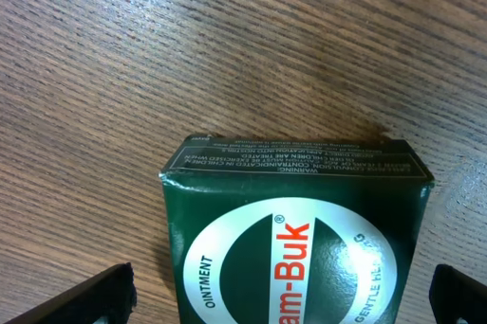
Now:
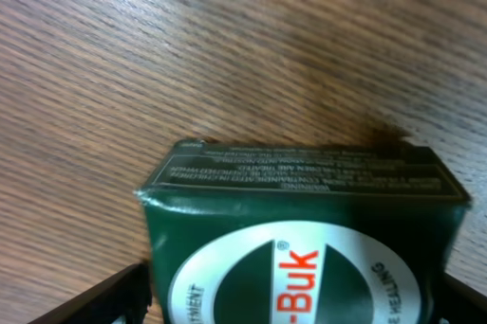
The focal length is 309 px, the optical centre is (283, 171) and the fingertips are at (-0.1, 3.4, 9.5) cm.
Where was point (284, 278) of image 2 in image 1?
[280, 248]
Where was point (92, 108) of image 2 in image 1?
[113, 107]
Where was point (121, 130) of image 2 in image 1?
[138, 126]
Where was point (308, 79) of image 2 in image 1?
[300, 82]
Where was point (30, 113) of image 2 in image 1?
[59, 111]
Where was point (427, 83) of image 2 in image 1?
[401, 86]
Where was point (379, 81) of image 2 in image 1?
[360, 84]
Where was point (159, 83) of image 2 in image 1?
[173, 86]
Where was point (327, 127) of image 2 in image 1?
[316, 123]
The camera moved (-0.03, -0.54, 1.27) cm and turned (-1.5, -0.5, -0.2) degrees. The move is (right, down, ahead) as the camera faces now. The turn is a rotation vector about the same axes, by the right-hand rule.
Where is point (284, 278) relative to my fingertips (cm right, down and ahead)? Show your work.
Match in image 1: (280, 248)
Lens distortion: small
Without the rotation = (280, 248) rotated by (1.5, 0.5, 0.2) degrees = (282, 239)
Parallax in y = 239 - 278 = -39 px
Pixels from centre = 239 - 171 = 68 px
Depth = (focal length · move down - pixels from centre · move ahead) / parallax = (309 · (-0.54) - 68 · 1.27) / (-39) = (-166.86 - 86.36) / (-39) = -253.22 / (-39) = 6.5 cm
Right of the camera = (x - centre x) · depth / focal length = (284 - 283) · 6.5 / 309 = 0.0 cm
Down from the camera = (y - centre y) · depth / focal length = (278 - 171) · 6.5 / 309 = 2.3 cm
Offset = (right, down, depth) - fingertips = (0.0, 2.3, 6.5) - (-0.1, 3.4, 9.5) = (0.1, -1.1, -3.0) cm
Between the fingers? no
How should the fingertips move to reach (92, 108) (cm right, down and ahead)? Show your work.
Match in image 1: (113, 107)
Lens distortion: small
Without the rotation = (113, 107) rotated by (1.5, 0.5, 0.2) degrees = (116, 98)
Parallax in x = 116 - 92 = 24 px
Pixels from centre = 116 - 283 = -167 px
Depth = (focal length · move right - pixels from centre · move ahead) / parallax = (309 · (-0.03) - (-167) · 1.27) / 24 = (-9.27 - (-212.09)) / 24 = 202.82 / 24 = 8.5 cm
Right of the camera = (x - centre x) · depth / focal length = (92 - 283) · 8.5 / 309 = -5.3 cm
Down from the camera = (y - centre y) · depth / focal length = (108 - 171) · 8.5 / 309 = -1.7 cm
Offset = (right, down, depth) - fingertips = (-5.3, -1.7, 8.5) - (-0.1, 3.4, 9.5) = (-5.2, -5.1, -1.0) cm
Between the fingers? no
